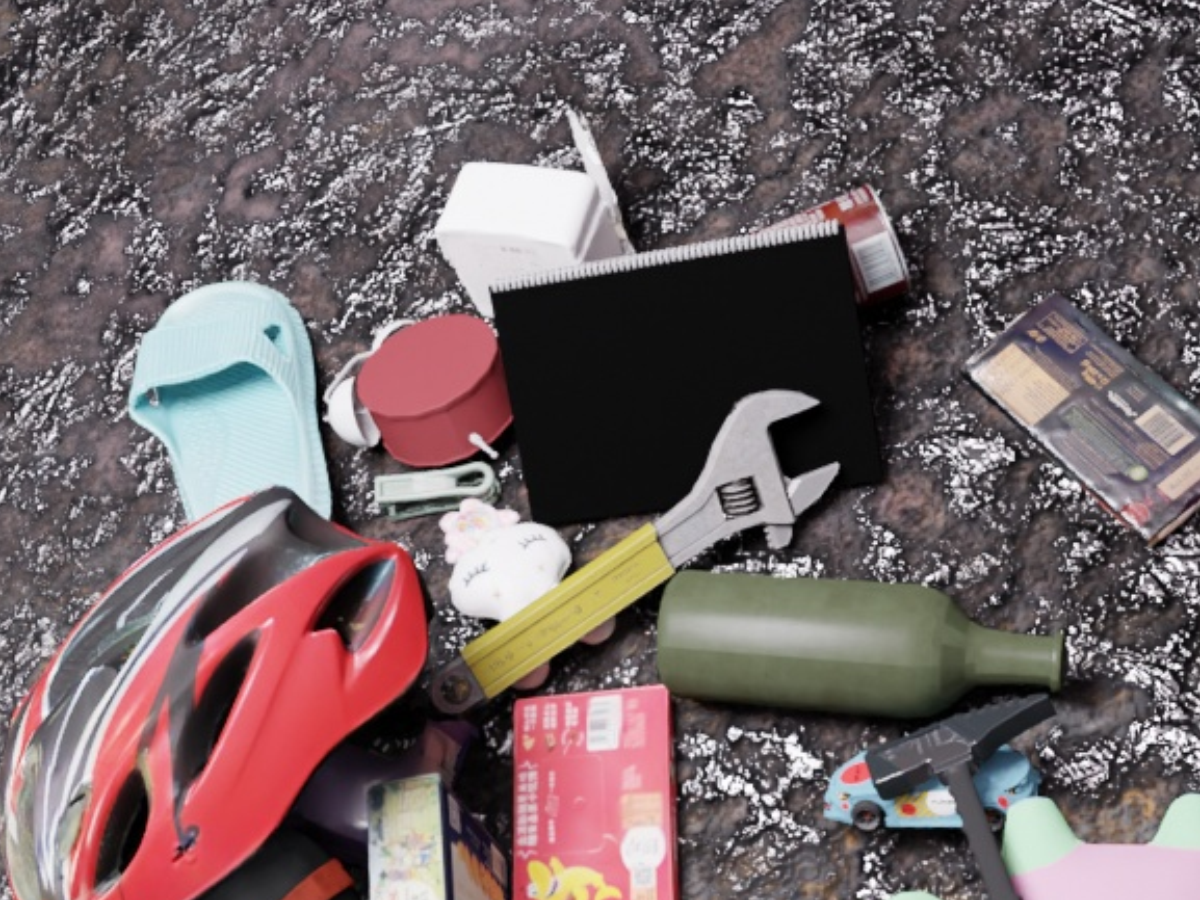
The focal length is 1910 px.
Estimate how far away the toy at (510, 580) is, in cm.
111.8
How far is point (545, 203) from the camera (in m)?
1.14
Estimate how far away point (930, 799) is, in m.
0.96
